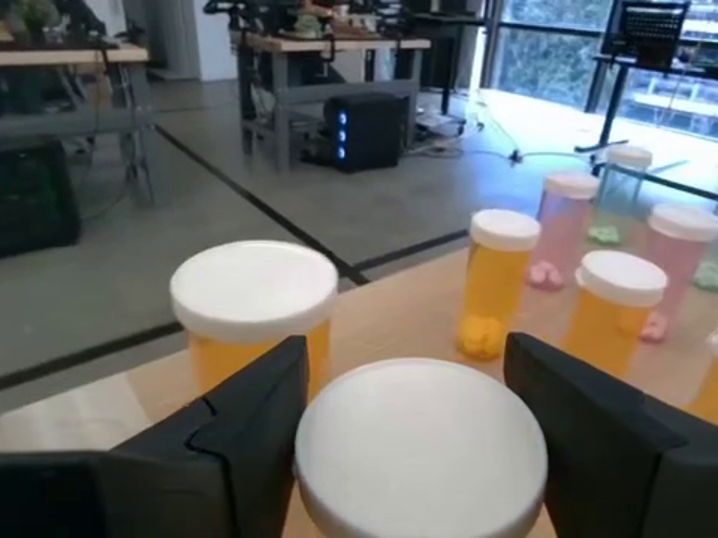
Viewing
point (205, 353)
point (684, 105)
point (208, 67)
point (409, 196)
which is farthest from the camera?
point (208, 67)

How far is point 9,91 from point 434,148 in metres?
2.719

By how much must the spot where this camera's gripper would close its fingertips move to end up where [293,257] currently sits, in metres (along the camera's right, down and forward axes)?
(-0.030, -0.024, 0.039)

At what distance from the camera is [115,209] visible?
2562mm

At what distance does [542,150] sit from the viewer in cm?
382.6

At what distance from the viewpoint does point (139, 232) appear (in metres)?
2.349

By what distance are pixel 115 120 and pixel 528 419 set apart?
9.198 ft

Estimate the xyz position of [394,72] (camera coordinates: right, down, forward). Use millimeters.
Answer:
(257, -1444, 3563)

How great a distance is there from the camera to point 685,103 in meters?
3.854

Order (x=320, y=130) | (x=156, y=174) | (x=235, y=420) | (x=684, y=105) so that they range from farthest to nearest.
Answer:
(x=684, y=105) > (x=320, y=130) > (x=156, y=174) > (x=235, y=420)

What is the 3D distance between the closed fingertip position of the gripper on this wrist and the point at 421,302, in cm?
14.3

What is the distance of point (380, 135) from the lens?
10.662 ft

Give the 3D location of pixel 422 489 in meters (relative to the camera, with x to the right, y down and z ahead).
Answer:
(0.010, 0.035, 0.077)

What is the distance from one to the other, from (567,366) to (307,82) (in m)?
3.344

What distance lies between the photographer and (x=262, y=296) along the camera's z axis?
0.433 ft

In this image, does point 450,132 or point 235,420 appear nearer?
point 235,420

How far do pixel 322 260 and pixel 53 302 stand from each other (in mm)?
2025

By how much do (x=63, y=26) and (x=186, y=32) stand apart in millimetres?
2813

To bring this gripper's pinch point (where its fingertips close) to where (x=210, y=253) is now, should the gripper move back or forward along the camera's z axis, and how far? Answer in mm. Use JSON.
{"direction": "forward", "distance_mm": 36}

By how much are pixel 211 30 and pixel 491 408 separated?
219.71 inches

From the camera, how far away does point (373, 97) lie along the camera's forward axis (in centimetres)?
311.4

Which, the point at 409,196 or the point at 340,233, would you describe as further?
the point at 409,196

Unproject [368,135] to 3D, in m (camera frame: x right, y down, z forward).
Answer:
(0.063, -0.881, 3.201)

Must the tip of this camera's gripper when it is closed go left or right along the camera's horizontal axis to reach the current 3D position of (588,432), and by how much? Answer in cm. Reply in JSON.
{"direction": "right", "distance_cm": 2.4}

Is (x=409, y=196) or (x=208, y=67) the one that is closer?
(x=409, y=196)

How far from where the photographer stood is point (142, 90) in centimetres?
248.4

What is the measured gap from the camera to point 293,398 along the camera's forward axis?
91mm
